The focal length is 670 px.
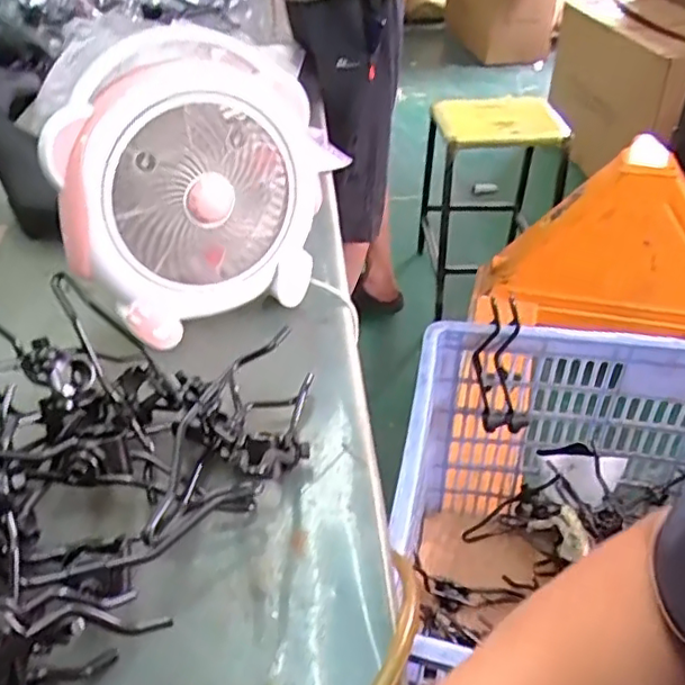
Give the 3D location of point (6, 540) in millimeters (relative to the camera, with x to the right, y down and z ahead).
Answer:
(-207, 122, 412)

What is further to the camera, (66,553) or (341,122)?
(341,122)

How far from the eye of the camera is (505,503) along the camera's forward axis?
3.588 ft

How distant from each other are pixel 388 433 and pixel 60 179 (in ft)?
3.900

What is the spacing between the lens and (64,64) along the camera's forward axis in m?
0.947

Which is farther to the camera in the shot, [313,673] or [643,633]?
[313,673]

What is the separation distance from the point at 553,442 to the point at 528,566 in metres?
0.202

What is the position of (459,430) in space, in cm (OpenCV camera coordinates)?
(18.1, 13.6, 103.3)

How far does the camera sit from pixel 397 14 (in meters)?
1.205

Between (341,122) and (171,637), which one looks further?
(341,122)

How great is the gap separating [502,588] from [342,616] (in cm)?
66.6

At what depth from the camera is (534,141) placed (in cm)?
160.6

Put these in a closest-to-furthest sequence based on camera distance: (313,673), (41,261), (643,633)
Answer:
1. (643,633)
2. (313,673)
3. (41,261)

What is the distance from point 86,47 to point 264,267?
0.499 metres

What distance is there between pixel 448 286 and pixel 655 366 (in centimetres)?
99.3

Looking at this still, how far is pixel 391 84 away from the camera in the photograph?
4.323 feet

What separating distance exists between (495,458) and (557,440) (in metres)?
0.103

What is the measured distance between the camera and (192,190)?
1.980 feet

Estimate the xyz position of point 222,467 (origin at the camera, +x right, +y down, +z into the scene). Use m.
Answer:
(-0.096, 0.100, 0.534)

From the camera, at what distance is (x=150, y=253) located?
24.95 inches

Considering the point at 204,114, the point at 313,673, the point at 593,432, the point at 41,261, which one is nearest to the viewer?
the point at 313,673

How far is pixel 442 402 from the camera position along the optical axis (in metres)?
1.004

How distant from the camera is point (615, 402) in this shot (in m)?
0.952
